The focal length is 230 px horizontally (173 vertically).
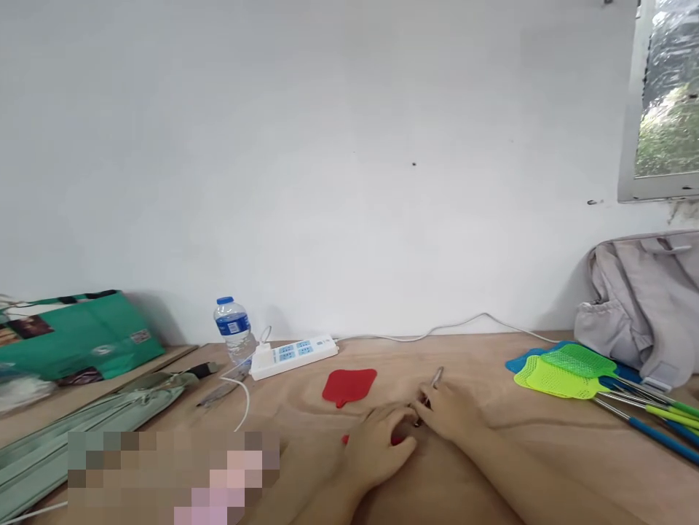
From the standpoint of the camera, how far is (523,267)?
1.733 feet

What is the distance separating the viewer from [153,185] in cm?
84.5

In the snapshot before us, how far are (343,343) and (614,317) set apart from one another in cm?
64.3

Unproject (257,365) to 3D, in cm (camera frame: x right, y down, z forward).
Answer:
(-20.7, 32.2, 60.1)

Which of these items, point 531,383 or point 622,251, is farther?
point 622,251

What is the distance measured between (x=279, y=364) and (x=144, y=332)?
48.2cm

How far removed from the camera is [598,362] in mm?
359

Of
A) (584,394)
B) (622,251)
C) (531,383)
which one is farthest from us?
(622,251)

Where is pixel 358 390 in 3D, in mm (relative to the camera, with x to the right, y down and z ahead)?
(23, 338, 467)

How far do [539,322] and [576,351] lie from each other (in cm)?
14.7

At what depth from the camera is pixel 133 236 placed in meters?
0.926

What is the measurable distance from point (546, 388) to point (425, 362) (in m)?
0.241

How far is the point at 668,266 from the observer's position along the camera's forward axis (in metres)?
0.370

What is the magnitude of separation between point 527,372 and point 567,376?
0.067m

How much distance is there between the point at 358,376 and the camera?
0.510 m

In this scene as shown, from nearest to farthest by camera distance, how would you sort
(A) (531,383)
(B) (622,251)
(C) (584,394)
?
(C) (584,394), (A) (531,383), (B) (622,251)

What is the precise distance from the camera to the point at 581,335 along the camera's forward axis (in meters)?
0.418

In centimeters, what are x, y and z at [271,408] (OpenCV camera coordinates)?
(-14.0, 36.5, 47.5)

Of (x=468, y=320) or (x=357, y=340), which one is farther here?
(x=357, y=340)

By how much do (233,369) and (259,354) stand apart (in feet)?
0.298

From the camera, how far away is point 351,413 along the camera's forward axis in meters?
0.410

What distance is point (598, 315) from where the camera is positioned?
386mm
